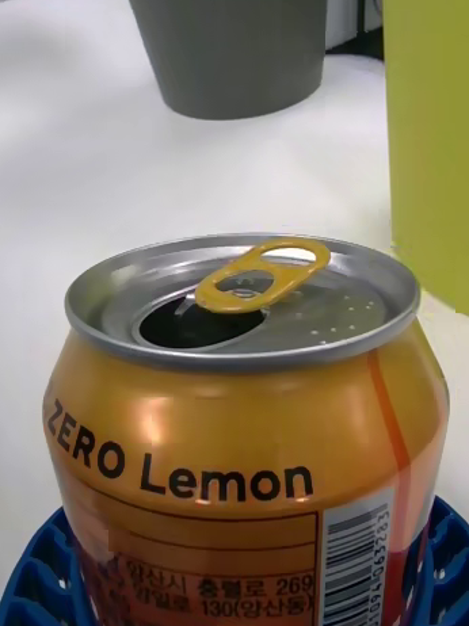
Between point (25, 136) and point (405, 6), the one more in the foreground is point (405, 6).
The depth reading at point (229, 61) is 44.4 cm.
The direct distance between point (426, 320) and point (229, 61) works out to 28.6 cm.
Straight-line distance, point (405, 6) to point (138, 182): 26.7 cm.
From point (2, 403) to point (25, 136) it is 33.1 cm.
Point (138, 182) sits 43.3 cm from the camera.
